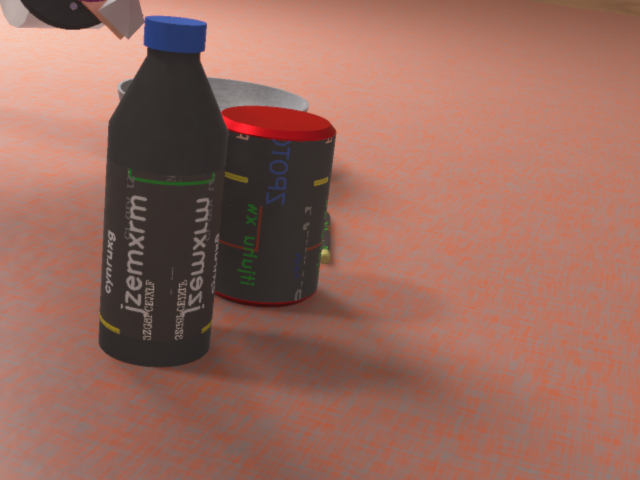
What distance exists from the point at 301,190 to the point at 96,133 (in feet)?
1.448

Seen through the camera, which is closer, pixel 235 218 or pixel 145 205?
pixel 145 205

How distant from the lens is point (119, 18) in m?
0.631

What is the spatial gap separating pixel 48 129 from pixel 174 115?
1.703ft

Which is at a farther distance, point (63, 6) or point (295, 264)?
point (63, 6)

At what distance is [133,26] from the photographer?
2.122ft

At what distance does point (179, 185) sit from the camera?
0.464 meters

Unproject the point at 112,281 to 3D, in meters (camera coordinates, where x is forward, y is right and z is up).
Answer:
(0.487, -0.105, -0.021)

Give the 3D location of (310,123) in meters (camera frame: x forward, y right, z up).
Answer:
(0.575, -0.006, 0.070)

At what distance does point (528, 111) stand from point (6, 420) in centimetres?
104.9

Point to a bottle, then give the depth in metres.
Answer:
[163,204], 0.466 metres

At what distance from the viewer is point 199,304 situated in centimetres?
49.5

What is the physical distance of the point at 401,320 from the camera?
1.934ft

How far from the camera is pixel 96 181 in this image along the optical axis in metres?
0.791

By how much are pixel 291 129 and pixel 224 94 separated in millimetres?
428

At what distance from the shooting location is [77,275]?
1.960 feet

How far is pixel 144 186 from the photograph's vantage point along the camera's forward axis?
1.519 ft
